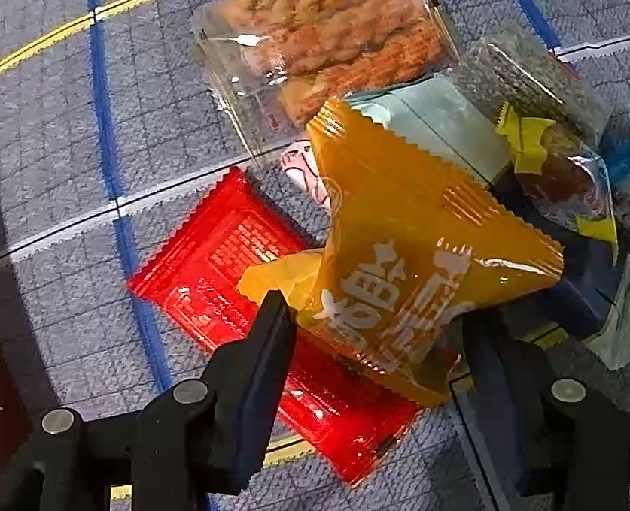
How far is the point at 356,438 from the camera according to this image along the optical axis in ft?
0.51

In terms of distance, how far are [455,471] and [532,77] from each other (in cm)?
15.2

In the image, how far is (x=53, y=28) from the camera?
0.669 ft

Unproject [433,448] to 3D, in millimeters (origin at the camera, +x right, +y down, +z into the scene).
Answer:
(42, 75, 161)

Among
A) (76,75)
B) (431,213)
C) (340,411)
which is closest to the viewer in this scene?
(431,213)

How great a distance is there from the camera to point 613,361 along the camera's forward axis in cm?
12.6

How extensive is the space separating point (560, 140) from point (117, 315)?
179 millimetres

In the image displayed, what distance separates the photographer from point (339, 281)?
0.328 ft

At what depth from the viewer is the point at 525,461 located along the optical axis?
6.6 cm

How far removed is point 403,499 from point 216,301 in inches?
4.03

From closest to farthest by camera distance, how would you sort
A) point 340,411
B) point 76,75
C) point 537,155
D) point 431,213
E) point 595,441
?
point 595,441 < point 431,213 < point 537,155 < point 340,411 < point 76,75

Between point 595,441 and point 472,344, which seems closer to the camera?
point 595,441

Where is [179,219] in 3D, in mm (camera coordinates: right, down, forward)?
(-55, -13, 182)

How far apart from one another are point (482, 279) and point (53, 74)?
223 millimetres

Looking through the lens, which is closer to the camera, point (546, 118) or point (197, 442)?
point (197, 442)

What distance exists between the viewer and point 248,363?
0.306ft

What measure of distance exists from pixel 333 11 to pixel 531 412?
0.519ft

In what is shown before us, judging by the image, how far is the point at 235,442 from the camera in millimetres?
76

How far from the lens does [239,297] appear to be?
0.16 metres

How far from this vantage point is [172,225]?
7.16 inches

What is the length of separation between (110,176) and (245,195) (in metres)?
0.07

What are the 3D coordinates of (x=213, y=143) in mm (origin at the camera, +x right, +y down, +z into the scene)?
(-43, -45, 185)
